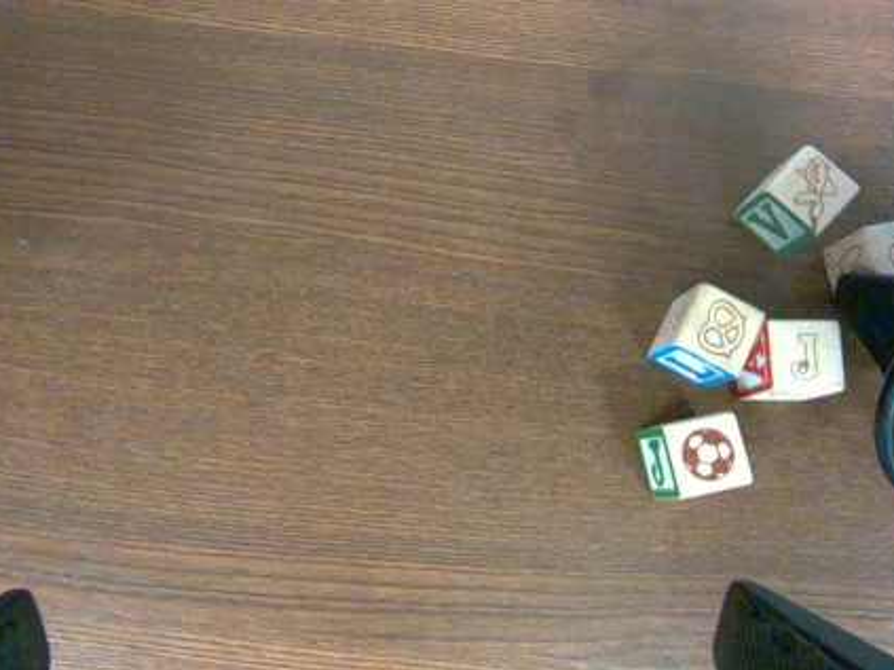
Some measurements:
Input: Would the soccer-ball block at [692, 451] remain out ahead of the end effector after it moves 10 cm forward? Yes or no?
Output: Yes
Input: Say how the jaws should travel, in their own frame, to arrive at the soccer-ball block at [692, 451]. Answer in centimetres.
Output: 12.3 cm to the right, 7.3 cm down, 16.3 cm forward
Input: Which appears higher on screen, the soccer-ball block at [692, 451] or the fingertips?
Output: The soccer-ball block at [692, 451]
